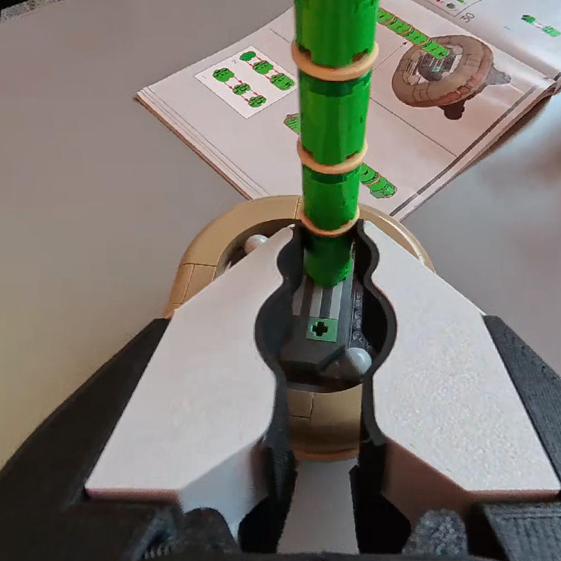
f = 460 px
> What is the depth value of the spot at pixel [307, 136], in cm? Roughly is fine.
10 cm
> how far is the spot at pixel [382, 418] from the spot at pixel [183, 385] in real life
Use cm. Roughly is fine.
3 cm
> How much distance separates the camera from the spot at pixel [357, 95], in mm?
94 mm
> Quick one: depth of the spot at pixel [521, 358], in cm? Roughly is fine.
8 cm
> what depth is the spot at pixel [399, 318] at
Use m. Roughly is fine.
0.09 m
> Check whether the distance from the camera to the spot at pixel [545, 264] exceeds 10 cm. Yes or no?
yes
